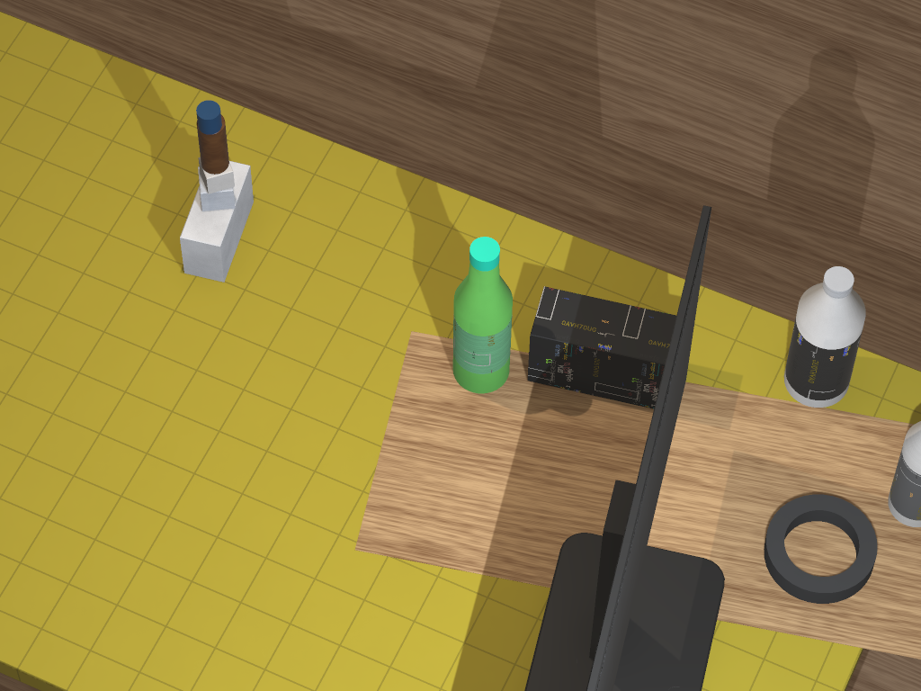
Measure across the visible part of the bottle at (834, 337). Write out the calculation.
True size ≈ 6.6 cm
Opposite edges: (794, 329), (858, 343)
Size in pixels = √((858 − 794)² + (343 − 329)²) = 66 px
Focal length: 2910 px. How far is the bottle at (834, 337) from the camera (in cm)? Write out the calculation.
Depth = focal length × true size / size in pixels = 2910 × 6.6 / 66 = 291.0 cm
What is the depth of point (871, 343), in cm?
396.3
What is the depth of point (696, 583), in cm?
293.8
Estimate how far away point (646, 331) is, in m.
2.995
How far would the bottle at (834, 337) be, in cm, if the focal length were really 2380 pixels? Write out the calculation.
Depth = focal length × true size / size in pixels = 2380 × 6.6 / 66 = 238.0 cm
